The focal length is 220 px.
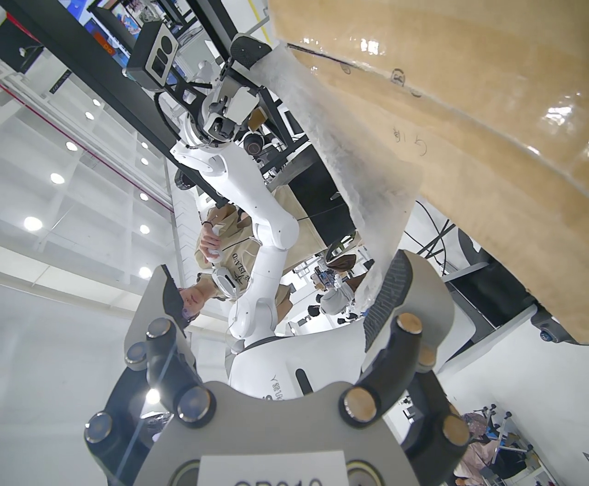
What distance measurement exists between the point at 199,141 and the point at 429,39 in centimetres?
33.1

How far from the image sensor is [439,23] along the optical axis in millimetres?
68

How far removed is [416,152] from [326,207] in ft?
2.673

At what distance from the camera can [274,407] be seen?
0.186 feet

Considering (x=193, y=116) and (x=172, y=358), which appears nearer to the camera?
(x=172, y=358)

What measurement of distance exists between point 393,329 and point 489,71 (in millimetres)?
91

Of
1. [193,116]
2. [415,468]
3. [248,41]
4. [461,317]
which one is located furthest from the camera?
[461,317]

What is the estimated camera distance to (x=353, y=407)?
5.4 cm

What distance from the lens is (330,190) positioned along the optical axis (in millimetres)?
964

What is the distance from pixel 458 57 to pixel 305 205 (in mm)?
889

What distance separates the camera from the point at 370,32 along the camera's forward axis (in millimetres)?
97

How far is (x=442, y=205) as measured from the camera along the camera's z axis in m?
0.172

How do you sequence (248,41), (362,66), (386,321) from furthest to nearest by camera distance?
(248,41) → (362,66) → (386,321)

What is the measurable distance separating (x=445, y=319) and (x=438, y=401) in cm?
2.6

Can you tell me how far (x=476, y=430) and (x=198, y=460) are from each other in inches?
136.18

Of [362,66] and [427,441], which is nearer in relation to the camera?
[427,441]

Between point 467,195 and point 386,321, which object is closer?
point 386,321

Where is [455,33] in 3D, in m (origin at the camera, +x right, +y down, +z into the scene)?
(0.058, -0.071, 0.065)

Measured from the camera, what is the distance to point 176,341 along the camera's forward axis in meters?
0.074

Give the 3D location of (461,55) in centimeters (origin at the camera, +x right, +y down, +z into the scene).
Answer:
(6.1, -6.5, 6.8)

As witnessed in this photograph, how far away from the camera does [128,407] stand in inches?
2.52

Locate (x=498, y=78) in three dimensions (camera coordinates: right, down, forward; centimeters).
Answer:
(6.7, -5.2, 6.1)

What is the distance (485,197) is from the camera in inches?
4.73
